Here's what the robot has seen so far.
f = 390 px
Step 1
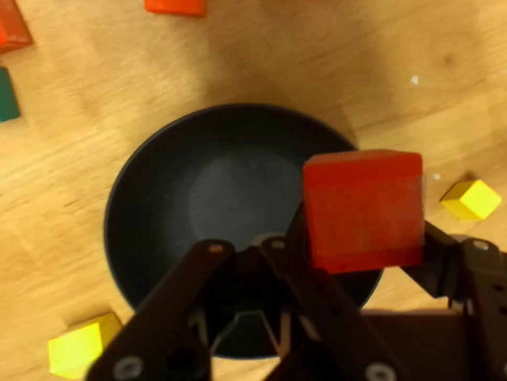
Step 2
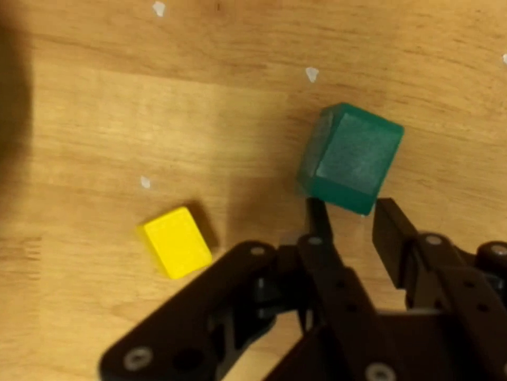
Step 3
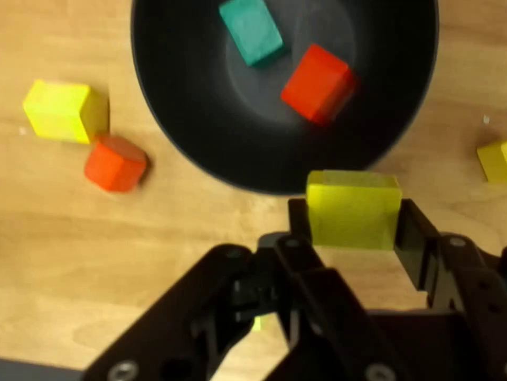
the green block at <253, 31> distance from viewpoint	23.6 centimetres
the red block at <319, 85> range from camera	23.6 centimetres
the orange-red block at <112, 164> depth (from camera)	28.2 centimetres
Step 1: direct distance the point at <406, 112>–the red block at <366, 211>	17.8 centimetres
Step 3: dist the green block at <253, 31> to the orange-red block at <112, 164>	13.3 centimetres
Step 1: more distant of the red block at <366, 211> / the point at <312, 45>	The point at <312, 45>
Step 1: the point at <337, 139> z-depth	21.7 centimetres
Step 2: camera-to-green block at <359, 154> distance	14.6 centimetres
